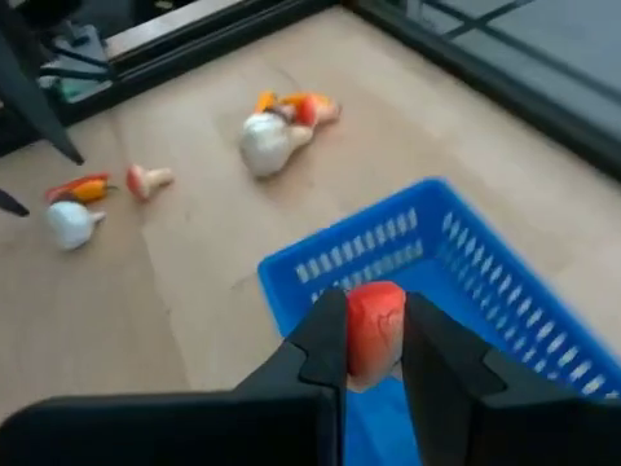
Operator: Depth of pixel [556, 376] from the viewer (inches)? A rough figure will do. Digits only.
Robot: 7
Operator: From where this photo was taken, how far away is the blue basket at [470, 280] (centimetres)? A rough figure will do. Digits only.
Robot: 23
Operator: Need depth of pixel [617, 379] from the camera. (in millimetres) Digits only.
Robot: 148
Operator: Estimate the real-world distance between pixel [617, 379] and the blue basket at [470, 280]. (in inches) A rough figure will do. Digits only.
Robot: 3
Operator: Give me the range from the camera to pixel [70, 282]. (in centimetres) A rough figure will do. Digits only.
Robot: 33
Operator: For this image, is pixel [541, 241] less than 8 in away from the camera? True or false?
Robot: false
